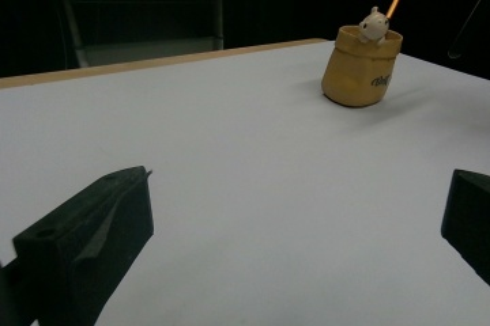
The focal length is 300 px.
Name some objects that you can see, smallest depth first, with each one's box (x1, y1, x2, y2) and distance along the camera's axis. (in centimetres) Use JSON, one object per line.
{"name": "white animal figurine", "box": [359, 7, 389, 45], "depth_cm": 29.5}
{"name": "yellow pen holder", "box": [321, 26, 403, 107], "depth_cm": 33.1}

